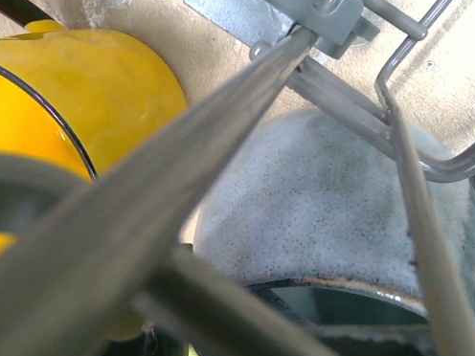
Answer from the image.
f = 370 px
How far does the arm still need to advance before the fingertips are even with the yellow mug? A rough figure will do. 1cm
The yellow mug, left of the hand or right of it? left
